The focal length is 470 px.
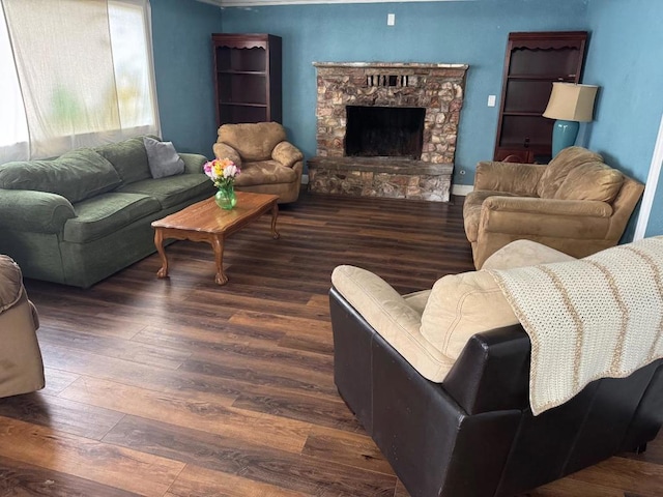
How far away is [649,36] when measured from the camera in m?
3.33

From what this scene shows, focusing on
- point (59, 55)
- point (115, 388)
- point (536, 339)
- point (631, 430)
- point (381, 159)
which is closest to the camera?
point (536, 339)

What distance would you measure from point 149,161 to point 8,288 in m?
2.82

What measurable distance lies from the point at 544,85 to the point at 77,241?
5.15 m

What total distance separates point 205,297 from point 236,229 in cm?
57

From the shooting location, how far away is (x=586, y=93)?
13.7ft

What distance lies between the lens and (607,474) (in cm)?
178

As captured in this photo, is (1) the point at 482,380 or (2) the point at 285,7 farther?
(2) the point at 285,7

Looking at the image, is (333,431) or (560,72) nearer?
(333,431)

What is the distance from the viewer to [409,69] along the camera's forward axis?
5.63 m

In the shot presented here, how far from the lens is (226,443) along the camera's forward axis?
1898 millimetres

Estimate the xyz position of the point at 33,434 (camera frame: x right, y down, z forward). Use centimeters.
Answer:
(-123, 77, 193)

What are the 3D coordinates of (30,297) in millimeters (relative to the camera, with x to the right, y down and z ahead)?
(-2020, 330, 3129)

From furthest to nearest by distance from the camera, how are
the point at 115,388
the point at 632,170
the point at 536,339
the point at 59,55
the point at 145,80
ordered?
the point at 145,80, the point at 59,55, the point at 632,170, the point at 115,388, the point at 536,339

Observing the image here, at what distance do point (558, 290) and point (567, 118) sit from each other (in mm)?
3681

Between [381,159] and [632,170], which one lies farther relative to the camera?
[381,159]

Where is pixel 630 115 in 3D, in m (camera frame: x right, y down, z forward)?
(2.22, -0.99, 3.47)

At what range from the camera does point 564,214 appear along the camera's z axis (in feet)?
10.4

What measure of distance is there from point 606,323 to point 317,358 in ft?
5.09

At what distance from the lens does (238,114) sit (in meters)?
6.48

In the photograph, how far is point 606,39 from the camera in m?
4.38

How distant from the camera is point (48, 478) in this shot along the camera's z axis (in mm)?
1717

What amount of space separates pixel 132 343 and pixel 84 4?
3.30 meters
